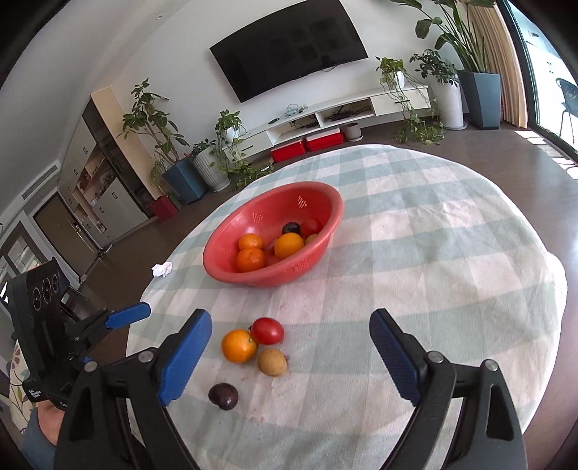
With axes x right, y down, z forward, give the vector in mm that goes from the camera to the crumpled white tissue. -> (-271, 40, 414)
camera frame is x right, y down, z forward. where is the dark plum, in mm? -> (-62, 136, 169)
